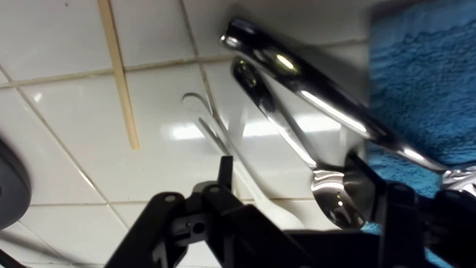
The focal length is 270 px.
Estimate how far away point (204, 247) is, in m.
0.26
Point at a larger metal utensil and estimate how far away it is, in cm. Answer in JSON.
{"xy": [245, 39], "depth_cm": 11.7}
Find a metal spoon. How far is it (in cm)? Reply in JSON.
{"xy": [343, 188], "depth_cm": 16.9}
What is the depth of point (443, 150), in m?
0.14
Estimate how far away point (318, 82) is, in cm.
12.5
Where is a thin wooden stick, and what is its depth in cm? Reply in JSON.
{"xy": [132, 134], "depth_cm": 16.8}
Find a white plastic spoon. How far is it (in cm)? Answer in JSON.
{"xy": [280, 216], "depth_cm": 20.9}
